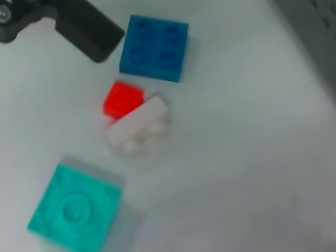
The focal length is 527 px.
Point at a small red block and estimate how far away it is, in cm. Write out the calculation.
Location: (122, 99)
Edge pixels: (115, 118), (131, 86)
Span in the image = √((131 − 115)² + (118 − 86)²) = 36 px
True span ≈ 1.8 cm
Depth = focal length × true span / span in the image = 527 × 1.8 / 36 = 26.4 cm
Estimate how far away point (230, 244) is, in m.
0.227
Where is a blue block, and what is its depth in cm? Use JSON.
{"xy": [156, 47], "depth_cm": 26.9}
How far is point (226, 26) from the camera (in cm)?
28.5
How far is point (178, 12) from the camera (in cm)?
29.1
